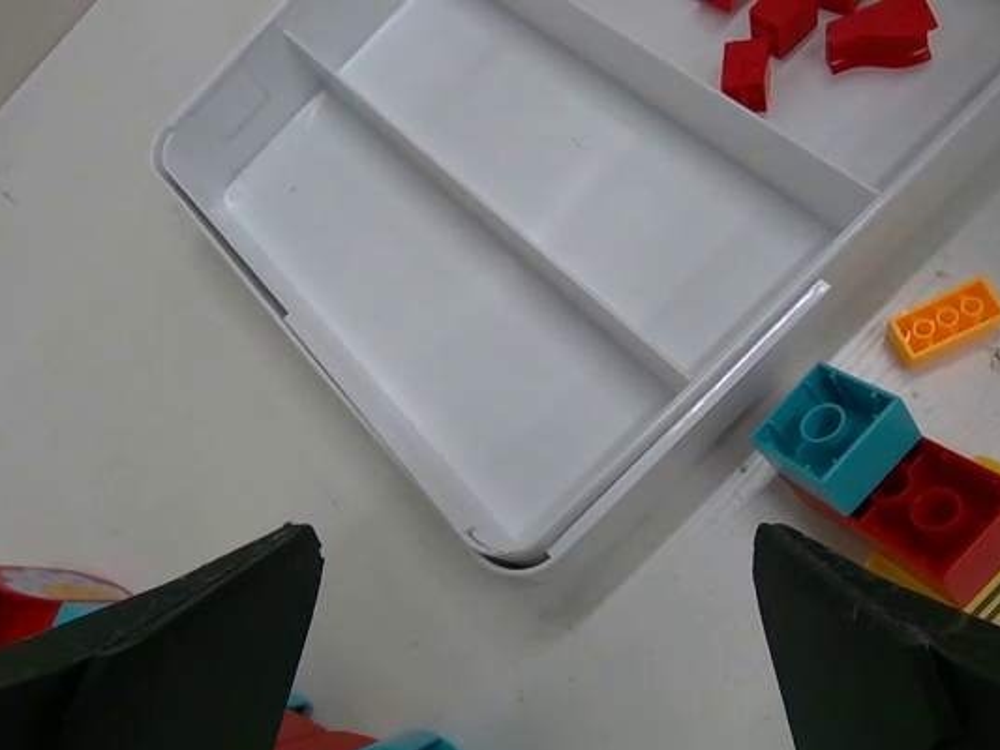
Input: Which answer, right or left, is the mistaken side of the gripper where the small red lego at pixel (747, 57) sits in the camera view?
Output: Left.
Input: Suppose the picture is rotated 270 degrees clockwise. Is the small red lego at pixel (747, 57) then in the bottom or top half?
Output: Top.
